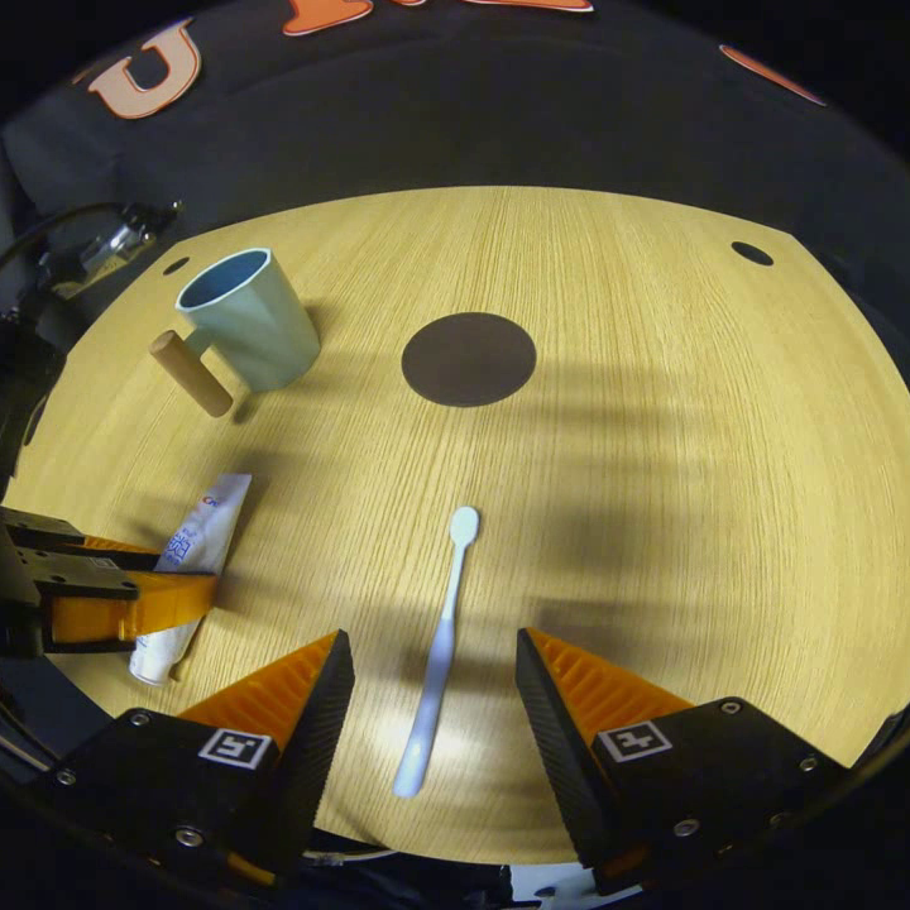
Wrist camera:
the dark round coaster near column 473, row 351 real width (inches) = 3.4
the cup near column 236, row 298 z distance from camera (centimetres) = 19.8
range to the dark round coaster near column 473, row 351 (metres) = 0.249
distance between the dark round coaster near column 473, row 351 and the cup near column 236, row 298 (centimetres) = 15.2
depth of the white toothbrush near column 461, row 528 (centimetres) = 19.1
